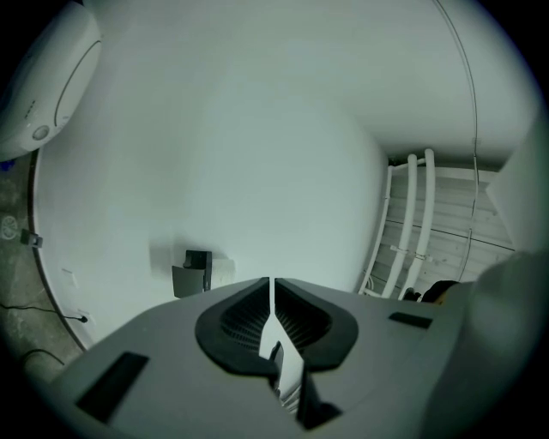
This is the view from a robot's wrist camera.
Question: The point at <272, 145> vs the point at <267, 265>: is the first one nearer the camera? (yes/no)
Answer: yes

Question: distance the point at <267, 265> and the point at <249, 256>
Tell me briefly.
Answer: I'd say 104 mm.

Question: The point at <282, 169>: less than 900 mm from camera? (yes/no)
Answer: yes

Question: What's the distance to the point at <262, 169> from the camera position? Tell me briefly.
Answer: Maybe 501 mm.

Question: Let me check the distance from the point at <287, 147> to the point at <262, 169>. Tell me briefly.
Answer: About 163 mm.

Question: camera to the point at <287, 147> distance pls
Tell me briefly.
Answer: 533 mm or so.

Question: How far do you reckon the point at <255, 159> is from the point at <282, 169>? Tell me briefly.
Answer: ~129 mm

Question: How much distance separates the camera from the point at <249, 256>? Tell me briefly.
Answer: Maybe 538 mm.

